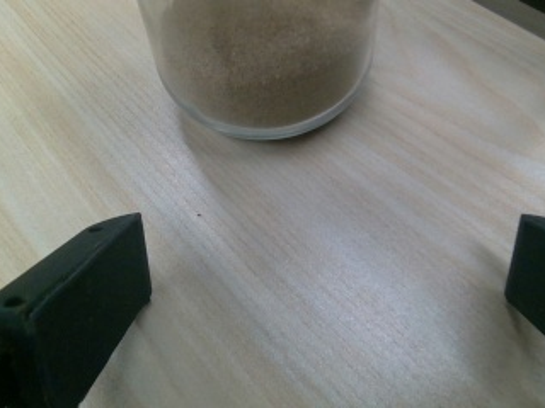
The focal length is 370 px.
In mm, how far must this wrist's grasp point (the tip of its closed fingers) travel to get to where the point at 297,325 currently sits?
40

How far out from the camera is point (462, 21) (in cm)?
19.1

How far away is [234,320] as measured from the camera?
131 mm

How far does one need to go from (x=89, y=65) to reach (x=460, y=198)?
0.184 m

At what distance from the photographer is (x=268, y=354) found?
12.5 centimetres

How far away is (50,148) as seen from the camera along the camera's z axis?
165mm

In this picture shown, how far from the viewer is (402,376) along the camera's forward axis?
0.392 ft

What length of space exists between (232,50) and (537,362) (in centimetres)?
14.3

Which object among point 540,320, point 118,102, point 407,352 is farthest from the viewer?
point 118,102

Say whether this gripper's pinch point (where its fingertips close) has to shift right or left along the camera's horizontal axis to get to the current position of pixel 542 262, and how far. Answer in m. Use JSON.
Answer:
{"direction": "right", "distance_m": 0.046}

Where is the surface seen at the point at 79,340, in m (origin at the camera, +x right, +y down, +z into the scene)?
(-0.036, 0.025, 0.071)

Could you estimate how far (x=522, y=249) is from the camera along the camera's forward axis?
0.088 meters

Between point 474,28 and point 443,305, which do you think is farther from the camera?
point 474,28

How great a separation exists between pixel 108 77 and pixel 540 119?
20.4 cm

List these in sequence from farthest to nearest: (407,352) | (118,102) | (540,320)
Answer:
(118,102)
(407,352)
(540,320)

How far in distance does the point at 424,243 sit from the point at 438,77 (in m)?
0.088

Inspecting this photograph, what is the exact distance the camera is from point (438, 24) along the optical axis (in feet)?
0.626

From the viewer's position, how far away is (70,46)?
0.636 ft

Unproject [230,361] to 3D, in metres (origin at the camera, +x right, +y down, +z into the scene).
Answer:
(-0.014, 0.053, 0.125)

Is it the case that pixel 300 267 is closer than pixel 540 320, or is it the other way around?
pixel 540 320

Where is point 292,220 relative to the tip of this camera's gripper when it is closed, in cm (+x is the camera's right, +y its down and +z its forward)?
(-0.8, 0.0, 3.5)

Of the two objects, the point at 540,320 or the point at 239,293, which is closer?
the point at 540,320

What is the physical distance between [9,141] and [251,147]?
0.106 meters

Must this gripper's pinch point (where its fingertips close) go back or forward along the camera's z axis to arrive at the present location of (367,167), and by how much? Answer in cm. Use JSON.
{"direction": "forward", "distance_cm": 4.3}

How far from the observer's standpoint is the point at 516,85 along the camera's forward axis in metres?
0.170

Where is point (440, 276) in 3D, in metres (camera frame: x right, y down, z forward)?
(0.062, 0.027, 0.133)

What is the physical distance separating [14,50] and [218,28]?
0.470 feet
